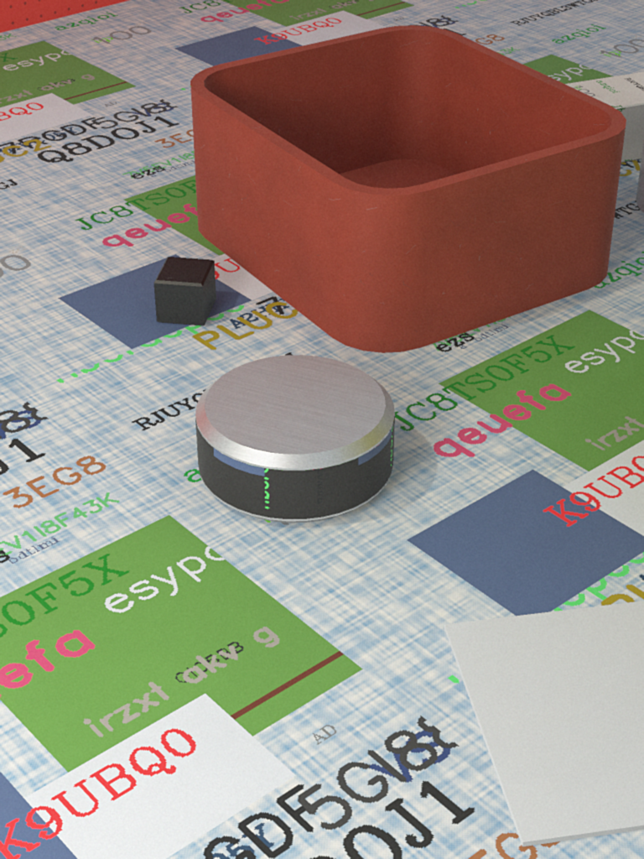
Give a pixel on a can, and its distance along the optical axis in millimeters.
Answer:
[295,438], 597 millimeters

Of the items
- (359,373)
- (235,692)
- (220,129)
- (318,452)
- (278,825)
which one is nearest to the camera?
(278,825)

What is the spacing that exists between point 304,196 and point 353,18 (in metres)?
0.47

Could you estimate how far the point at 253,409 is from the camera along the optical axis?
615 millimetres

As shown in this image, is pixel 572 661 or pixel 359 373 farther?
pixel 359 373

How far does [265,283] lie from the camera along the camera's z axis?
2.546 ft

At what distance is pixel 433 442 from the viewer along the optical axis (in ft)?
2.15

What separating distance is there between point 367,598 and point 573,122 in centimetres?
33.3

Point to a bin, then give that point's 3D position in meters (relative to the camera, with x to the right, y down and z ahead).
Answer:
[403,137], at (0.050, -0.179, 0.897)

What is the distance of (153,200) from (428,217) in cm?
23.6

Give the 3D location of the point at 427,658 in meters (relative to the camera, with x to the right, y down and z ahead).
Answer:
(0.039, 0.085, 0.541)

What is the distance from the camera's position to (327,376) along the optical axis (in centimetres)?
63.7

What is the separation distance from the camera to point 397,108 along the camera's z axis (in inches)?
34.88

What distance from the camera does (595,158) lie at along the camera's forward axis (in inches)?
28.67

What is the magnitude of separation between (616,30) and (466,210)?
1.586 ft

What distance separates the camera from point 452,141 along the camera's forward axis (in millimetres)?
878

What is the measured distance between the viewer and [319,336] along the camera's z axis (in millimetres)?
733

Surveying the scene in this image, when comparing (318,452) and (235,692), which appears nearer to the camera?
(235,692)

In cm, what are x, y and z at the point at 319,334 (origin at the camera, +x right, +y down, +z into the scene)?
(-0.1, -4.8, 73.5)
